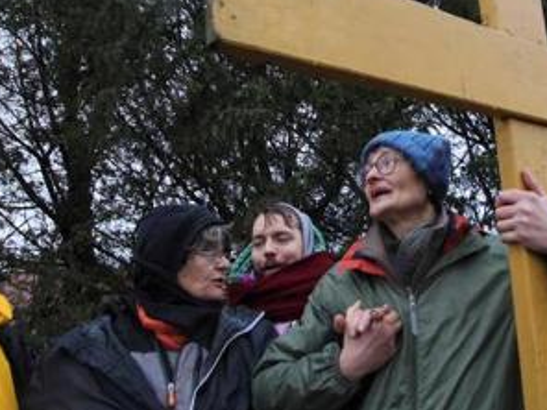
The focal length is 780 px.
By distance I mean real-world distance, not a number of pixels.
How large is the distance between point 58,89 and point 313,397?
21.2 feet

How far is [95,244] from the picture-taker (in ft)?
23.7

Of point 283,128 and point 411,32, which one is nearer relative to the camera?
point 411,32

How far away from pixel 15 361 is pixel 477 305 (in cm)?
124

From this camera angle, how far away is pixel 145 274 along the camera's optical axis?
2253mm

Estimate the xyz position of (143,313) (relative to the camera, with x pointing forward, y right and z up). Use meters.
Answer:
(2.20, -0.34, -0.29)

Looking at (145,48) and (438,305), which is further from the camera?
(145,48)

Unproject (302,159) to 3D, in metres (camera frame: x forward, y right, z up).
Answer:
(7.13, 0.27, 0.42)

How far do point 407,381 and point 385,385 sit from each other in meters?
0.05

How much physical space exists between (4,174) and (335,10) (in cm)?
680

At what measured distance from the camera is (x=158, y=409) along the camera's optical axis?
6.55 ft

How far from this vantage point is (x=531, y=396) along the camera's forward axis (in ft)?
4.54

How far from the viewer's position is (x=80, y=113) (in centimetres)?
724

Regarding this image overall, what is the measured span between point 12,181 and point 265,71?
8.58 feet

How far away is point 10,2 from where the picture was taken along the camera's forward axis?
7.49m

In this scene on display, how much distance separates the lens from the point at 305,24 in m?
1.24

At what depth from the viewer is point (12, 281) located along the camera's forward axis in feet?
22.8

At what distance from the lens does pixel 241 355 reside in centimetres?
216

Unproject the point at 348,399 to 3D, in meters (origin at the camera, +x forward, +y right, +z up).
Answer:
(1.70, 0.16, -0.41)

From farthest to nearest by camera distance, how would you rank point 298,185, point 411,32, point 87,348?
point 298,185 > point 87,348 > point 411,32

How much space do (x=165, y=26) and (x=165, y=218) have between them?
17.7 ft

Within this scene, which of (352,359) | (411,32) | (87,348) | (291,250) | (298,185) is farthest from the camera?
(298,185)

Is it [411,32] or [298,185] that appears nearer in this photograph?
[411,32]
